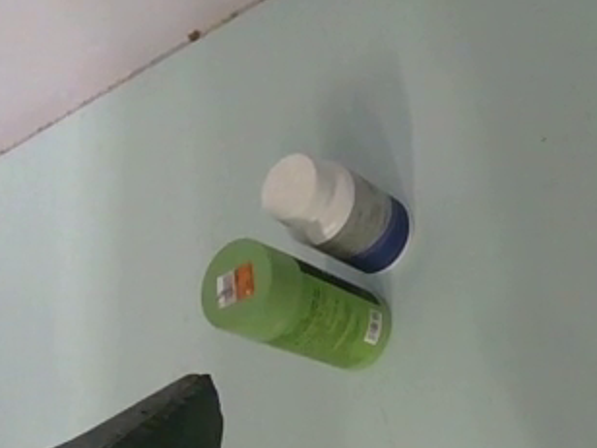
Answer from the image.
Tell me how far into the scene pixel [61, 270] sits, measured from the camera. In cm, please. Tell me briefly.

I'd estimate 74.1 cm.

How much more distant than pixel [524, 198] is pixel [204, 216] (cm)? Tell me briefly.

18.0 cm behind.

Pixel [109, 105] is how far from the camera (cm)? Tell me briefly.

The camera is 77.7 cm from pixel [109, 105].

Can you tell if pixel [221, 363] is closer to the camera than pixel [4, 262]?

yes

Tell me the distance from the viewpoint to pixel [506, 74]. In cm, please. Tell me briefly.

Around 50.2 cm.

How far from pixel [61, 270] is pixel [109, 105] (cm)? Tell me briefly.

roughly 15.0 cm

